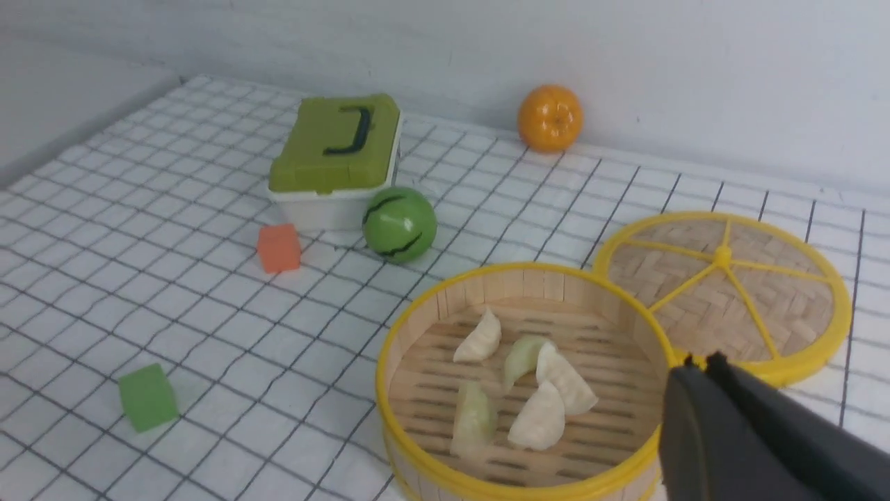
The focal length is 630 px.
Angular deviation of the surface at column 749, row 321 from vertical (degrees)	72
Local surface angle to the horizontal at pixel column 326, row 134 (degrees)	1
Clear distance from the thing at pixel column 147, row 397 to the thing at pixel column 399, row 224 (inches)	9
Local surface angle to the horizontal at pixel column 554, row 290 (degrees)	85
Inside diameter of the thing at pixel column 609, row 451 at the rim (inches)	8
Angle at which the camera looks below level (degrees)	39
